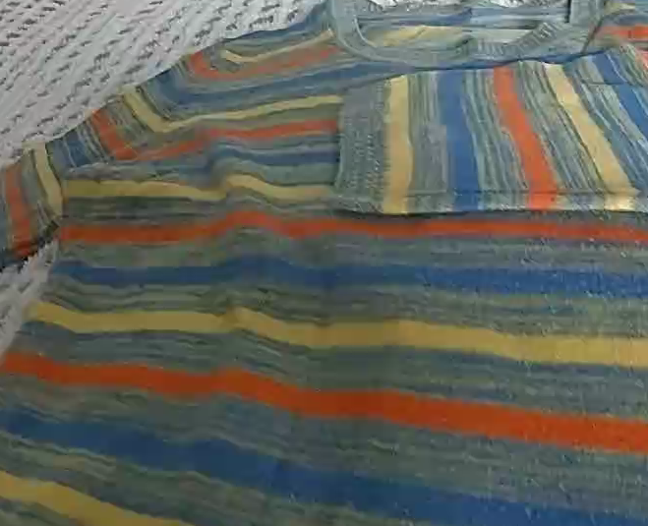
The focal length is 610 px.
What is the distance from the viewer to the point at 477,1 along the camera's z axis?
35.9cm

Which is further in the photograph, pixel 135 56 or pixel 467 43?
pixel 135 56

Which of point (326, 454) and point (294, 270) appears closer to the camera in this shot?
point (326, 454)

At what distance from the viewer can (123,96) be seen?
0.436m

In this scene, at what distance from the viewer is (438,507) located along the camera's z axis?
142 millimetres

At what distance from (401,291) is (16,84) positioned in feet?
1.815

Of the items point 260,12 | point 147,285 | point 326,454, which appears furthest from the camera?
point 260,12

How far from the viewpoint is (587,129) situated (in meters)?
0.235

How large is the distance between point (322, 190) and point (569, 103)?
11.8 cm

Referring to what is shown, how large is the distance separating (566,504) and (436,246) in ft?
0.337

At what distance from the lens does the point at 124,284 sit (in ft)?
0.840

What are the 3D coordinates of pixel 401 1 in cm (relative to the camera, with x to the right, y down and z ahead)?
(5.7, -18.8, 40.1)

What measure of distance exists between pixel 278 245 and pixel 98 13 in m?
0.554

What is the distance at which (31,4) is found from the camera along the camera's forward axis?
2.319 feet

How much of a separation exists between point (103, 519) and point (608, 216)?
0.646 feet

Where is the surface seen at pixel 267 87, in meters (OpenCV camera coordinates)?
(-0.031, -0.108, 0.358)

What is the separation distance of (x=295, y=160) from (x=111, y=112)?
0.213 meters

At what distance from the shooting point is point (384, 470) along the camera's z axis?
0.506ft

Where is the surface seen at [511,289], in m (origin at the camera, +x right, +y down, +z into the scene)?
(0.059, 0.006, 0.187)

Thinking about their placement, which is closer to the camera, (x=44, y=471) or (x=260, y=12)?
(x=44, y=471)

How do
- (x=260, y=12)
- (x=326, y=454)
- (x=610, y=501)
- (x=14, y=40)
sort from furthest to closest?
1. (x=14, y=40)
2. (x=260, y=12)
3. (x=326, y=454)
4. (x=610, y=501)

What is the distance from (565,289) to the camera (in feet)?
0.593

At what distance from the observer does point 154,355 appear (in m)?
0.215
